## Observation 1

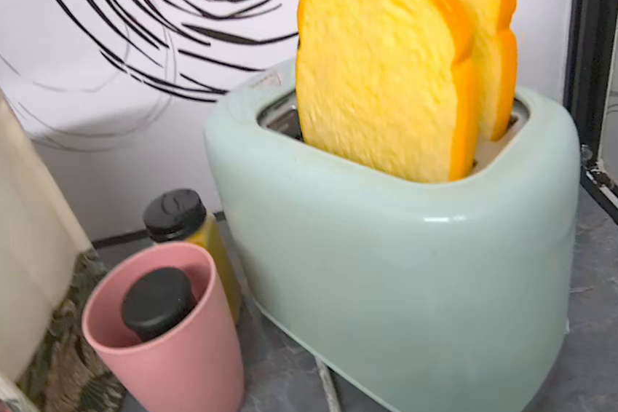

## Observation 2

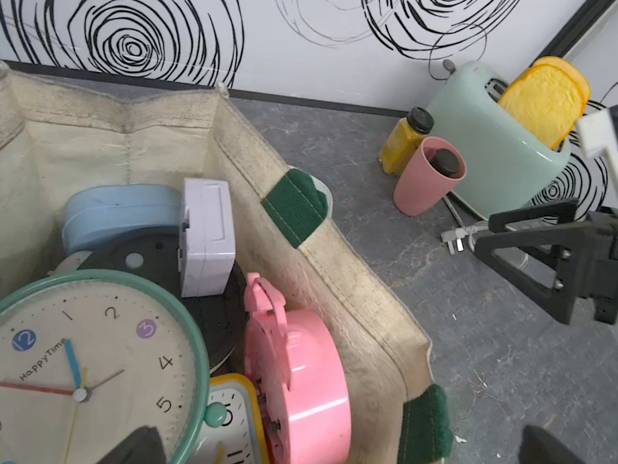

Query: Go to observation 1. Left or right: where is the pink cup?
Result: Left.
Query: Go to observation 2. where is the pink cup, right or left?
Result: Right.
